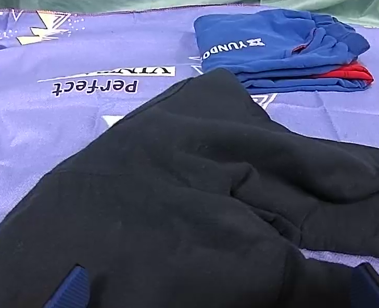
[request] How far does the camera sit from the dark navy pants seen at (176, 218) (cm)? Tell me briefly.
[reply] 14.9 centimetres.
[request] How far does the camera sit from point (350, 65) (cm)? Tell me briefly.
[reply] 36.1 centimetres.
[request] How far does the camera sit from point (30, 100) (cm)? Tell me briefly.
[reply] 34.9 centimetres.
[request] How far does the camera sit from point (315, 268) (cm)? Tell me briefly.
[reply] 14.5 centimetres.
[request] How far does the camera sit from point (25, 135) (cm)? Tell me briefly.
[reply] 31.1 centimetres.
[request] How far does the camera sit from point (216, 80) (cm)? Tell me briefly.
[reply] 24.4 centimetres.
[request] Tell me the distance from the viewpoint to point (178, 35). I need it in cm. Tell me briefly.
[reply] About 47.7 centimetres.
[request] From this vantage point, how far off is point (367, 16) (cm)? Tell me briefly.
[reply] I'd estimate 54.4 centimetres.
